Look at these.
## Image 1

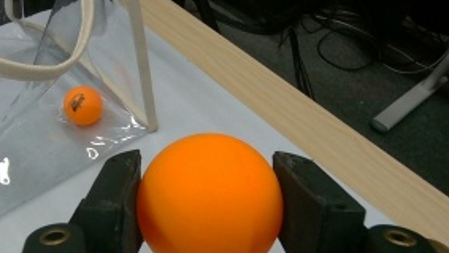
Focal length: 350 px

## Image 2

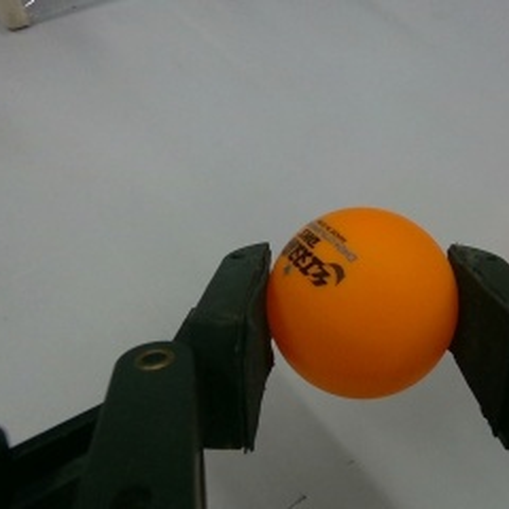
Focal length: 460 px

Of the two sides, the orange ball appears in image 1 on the left.
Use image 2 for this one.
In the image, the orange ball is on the right.
